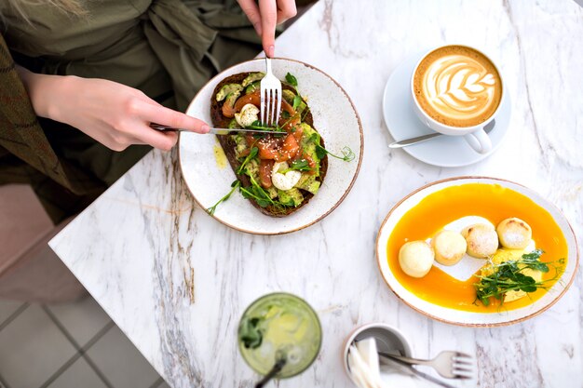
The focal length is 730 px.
Based on the photo, the length of the avocado toast at column 270, row 154 is estimated at 19.1 cm.
Taking depth into account, the dessert plate at column 220, row 173 and the knife at column 218, row 130 are 7.0 cm apart.
Based on the photo, the length of the toasted bread slice at column 233, row 156 is estimated at 19.2 cm.
The breadth of the coffee saucer at column 414, row 127 is about 16.0 cm.
